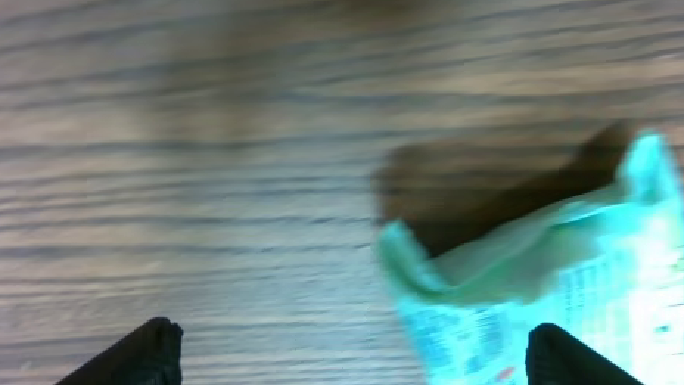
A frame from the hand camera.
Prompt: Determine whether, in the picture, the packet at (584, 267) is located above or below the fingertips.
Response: In the picture, the packet at (584, 267) is above the fingertips.

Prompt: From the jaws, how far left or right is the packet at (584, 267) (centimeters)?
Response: For the packet at (584, 267): 5.0 cm to the right.

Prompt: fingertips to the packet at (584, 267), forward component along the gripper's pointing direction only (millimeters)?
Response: Estimated 18 mm.

